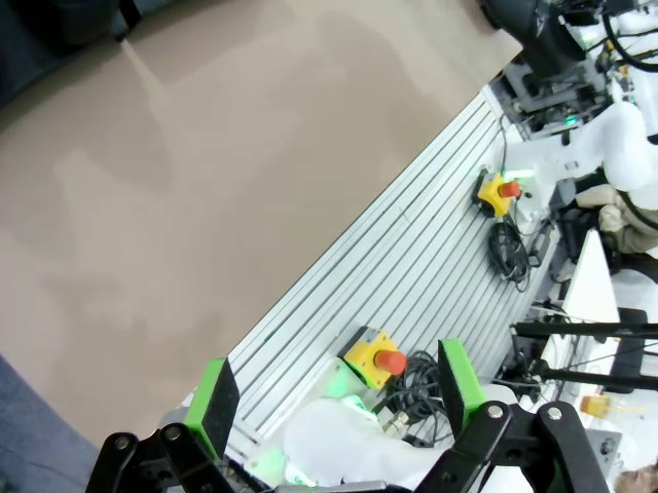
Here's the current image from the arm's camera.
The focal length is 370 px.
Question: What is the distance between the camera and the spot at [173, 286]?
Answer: 0.358 metres

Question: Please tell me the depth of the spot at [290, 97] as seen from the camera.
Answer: 0.437 metres

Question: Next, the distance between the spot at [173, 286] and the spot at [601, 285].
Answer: 1.365 metres

